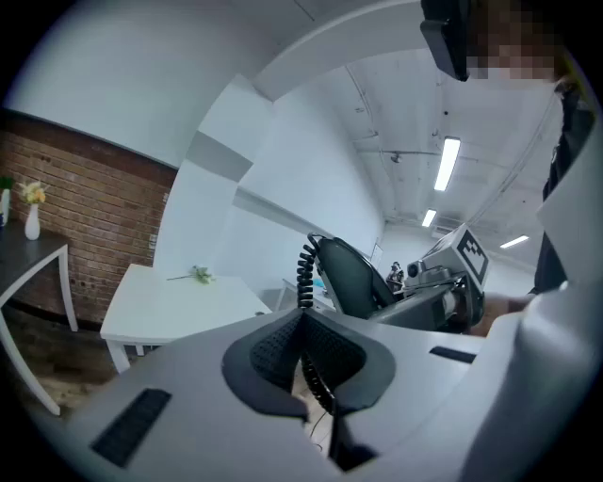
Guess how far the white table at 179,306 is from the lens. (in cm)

Depth: 50.0 cm.

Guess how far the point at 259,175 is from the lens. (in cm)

Depth: 108.4 cm.

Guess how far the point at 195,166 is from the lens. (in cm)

Depth: 71.1 cm.

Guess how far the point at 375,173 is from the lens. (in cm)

Depth: 269.7 cm.

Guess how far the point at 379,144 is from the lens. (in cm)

Depth: 179.4 cm.

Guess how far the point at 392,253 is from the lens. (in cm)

Depth: 437.7 cm.

